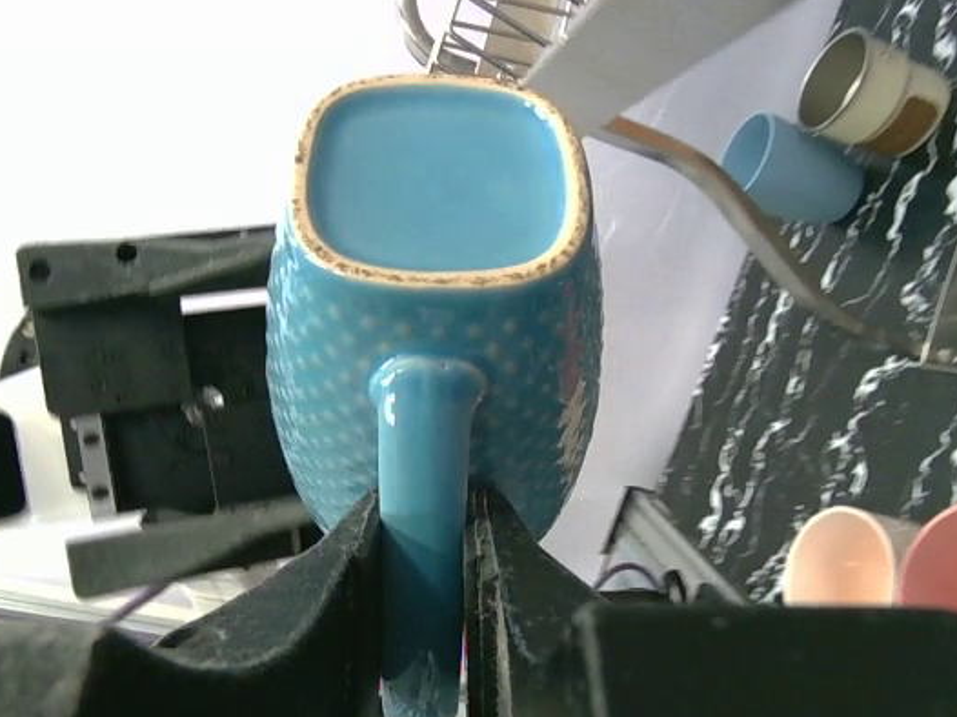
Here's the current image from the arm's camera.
Give me the direct distance from the tan cup at pixel <870, 86> to the light blue tumbler at pixel <788, 164>. Reply in plain English. approx 3.0 inches
How long is the tan cup at pixel <870, 86> in actual size? Reply in plain English. close to 4.2 inches
For this image, determine the depth of the tan cup at pixel <870, 86>. Reply in plain English. It's roughly 20.5 inches from the lens.
Depth estimate for the light blue tumbler at pixel <788, 164>, please. Reply in plain English. The camera is 22.8 inches from the light blue tumbler at pixel <788, 164>.
